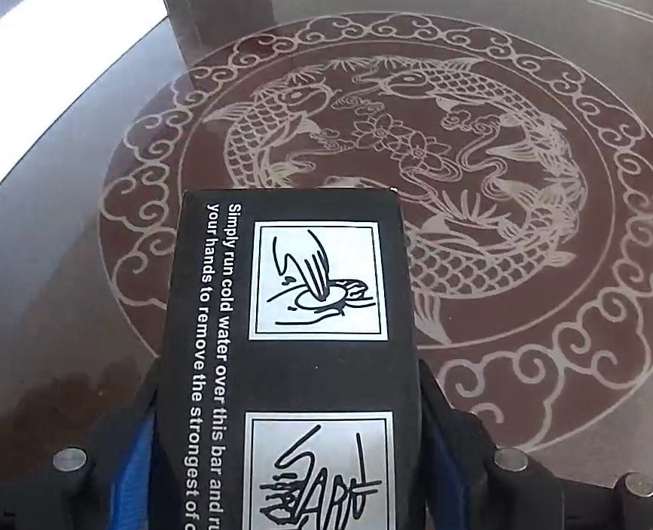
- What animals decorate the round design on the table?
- fish
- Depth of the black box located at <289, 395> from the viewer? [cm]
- 9.8 centimetres
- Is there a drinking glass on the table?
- No, there is no drinking glass in view.
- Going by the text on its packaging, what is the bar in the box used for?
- removing strong odors from hands
